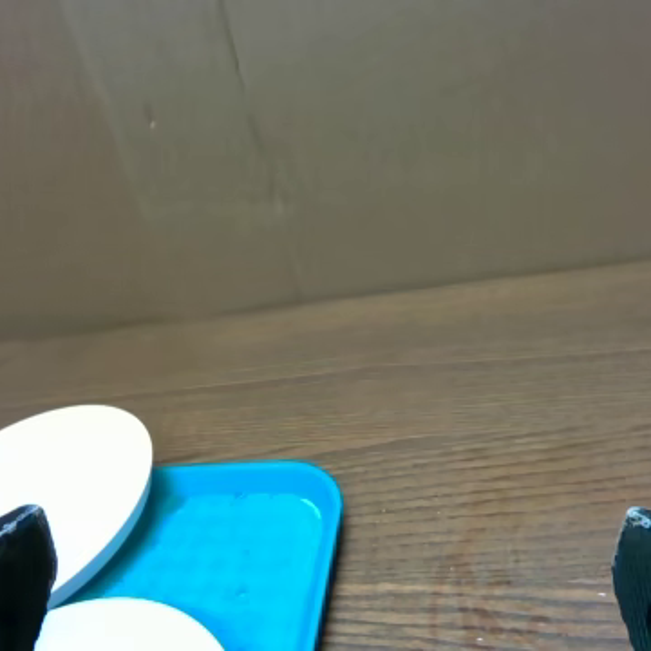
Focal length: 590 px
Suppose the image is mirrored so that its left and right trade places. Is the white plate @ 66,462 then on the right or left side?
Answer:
right
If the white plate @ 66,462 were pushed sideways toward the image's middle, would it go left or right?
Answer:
right
